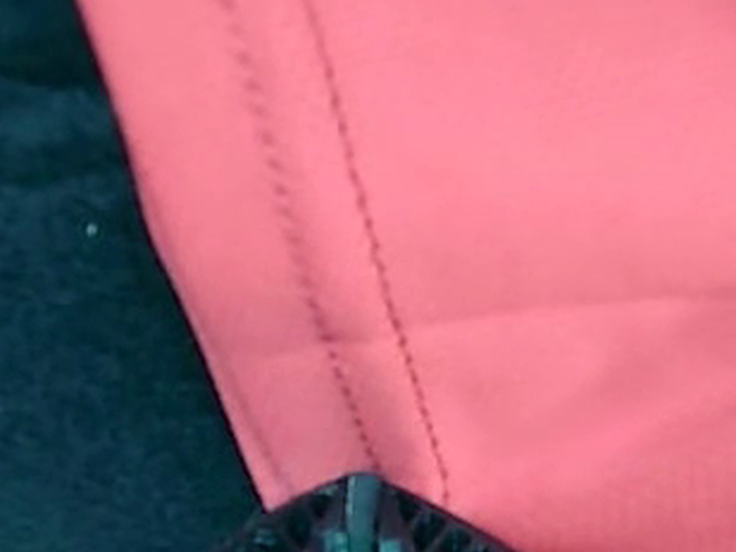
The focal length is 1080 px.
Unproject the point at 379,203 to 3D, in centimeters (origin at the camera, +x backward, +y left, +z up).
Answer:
(-13.0, -0.1, 0.9)

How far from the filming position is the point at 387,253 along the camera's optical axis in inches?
5.16

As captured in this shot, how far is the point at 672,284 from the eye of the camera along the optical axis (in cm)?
13.3

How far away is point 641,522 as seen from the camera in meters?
0.134

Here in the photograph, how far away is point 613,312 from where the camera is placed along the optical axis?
134 millimetres

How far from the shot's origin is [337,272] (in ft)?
0.432

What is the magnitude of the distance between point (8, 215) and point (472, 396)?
6.2cm

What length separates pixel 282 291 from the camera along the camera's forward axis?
134mm

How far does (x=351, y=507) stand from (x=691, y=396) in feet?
0.153

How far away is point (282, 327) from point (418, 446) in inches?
0.89

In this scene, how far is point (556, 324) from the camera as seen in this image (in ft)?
0.440

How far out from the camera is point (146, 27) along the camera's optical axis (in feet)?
0.429

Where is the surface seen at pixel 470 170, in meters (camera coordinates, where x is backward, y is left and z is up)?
(-0.130, -0.012, 0.013)

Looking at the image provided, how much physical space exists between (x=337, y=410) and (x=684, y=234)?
4.8 centimetres

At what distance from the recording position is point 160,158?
0.134 metres

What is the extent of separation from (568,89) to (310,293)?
0.040 m

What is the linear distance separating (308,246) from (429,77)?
0.081ft

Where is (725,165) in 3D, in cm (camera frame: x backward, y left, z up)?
(-13.0, -4.4, 1.4)
